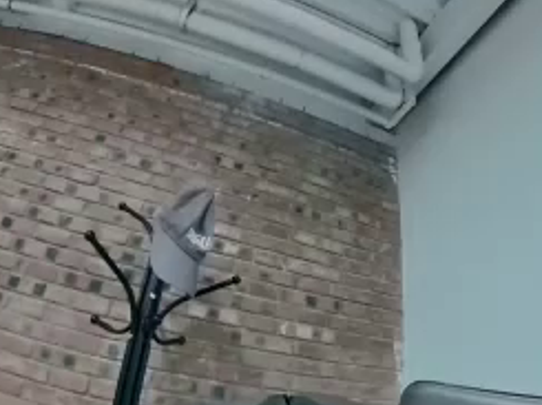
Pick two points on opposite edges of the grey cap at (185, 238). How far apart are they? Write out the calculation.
Real size ≈ 10.9 cm
Edge pixels: (155, 234), (210, 242)
Apparent size = √((210 - 155)² + (242 - 234)²) = 56 px
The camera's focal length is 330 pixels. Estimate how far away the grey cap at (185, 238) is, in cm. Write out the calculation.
Distance = focal length × real size / apparent size = 330 × 10.9 / 56 = 64.2 cm
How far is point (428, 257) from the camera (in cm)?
132.6
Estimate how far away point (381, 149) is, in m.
1.732
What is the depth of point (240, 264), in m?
1.164
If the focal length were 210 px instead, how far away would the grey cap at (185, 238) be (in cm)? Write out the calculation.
Distance = focal length × real size / apparent size = 210 × 10.9 / 56 = 40.9 cm
